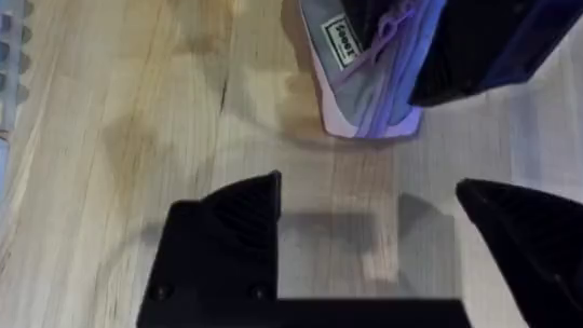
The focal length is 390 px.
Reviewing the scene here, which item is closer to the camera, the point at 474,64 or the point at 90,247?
the point at 474,64

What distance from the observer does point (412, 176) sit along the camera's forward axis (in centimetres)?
30.0

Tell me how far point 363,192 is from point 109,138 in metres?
0.198

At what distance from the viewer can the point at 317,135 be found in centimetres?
30.6

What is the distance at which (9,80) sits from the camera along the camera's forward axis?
30.0 cm

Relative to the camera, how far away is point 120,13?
12.91 inches

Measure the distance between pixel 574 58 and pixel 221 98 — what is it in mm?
294

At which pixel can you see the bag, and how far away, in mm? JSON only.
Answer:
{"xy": [365, 73], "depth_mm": 256}

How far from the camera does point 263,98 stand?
0.312 m

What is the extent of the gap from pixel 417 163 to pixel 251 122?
0.132 meters

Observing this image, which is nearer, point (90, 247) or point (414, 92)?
point (414, 92)

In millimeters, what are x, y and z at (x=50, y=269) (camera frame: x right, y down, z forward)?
(-170, 74, 273)

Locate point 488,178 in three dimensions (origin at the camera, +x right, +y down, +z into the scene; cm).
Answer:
(14.9, 1.1, 30.2)

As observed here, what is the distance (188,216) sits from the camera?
15.2cm

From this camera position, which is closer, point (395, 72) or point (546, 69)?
point (395, 72)

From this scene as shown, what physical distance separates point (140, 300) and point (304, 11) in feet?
0.780

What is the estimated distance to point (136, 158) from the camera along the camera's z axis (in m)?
0.295

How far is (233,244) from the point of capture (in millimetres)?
138
